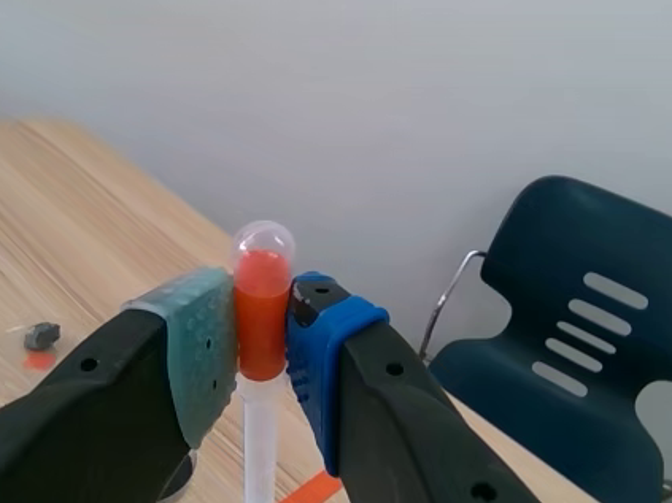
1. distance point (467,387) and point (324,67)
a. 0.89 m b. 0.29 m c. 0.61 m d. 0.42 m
c
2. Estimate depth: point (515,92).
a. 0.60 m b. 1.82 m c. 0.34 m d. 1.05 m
d
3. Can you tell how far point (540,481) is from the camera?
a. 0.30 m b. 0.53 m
b
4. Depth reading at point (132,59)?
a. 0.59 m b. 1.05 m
b
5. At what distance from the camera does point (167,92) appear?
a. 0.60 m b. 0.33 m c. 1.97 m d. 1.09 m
d
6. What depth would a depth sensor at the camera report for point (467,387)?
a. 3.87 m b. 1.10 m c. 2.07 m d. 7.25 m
b
